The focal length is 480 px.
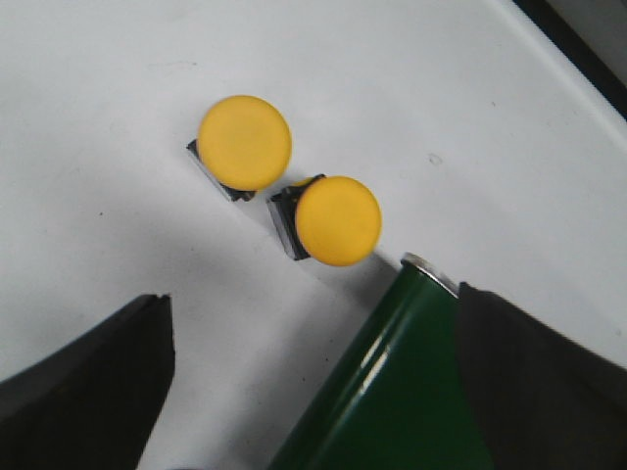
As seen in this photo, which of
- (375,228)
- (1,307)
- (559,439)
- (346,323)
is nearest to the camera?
(559,439)

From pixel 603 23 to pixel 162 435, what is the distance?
13.68 inches

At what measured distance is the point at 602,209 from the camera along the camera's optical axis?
334mm

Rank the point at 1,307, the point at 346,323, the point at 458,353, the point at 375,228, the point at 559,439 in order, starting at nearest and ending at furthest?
the point at 559,439
the point at 458,353
the point at 375,228
the point at 1,307
the point at 346,323

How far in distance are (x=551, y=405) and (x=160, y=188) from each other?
0.717 feet

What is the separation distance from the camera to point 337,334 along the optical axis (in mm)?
277

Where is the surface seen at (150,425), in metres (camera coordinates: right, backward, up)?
(-0.035, -0.103, -0.045)

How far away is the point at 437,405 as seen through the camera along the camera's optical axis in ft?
0.72

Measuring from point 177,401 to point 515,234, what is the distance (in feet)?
0.75

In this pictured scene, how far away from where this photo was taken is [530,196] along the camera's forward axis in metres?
0.32

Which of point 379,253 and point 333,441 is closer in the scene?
point 333,441

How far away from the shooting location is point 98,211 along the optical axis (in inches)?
9.74

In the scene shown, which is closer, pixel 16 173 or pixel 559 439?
pixel 559 439

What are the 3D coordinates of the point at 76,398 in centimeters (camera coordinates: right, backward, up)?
(-3.6, -7.4, -2.8)

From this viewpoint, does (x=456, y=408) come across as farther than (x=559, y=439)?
Yes

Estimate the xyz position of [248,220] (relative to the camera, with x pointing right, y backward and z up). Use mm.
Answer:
(-37, -267, -4)

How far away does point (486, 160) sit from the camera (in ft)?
1.01

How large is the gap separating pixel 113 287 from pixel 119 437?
17.5 centimetres

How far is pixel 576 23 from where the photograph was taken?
1.017ft

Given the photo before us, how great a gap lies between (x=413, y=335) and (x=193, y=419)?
0.420 ft

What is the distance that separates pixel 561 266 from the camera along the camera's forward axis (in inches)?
12.76

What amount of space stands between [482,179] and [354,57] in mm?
112

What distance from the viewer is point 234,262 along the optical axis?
26.5 centimetres
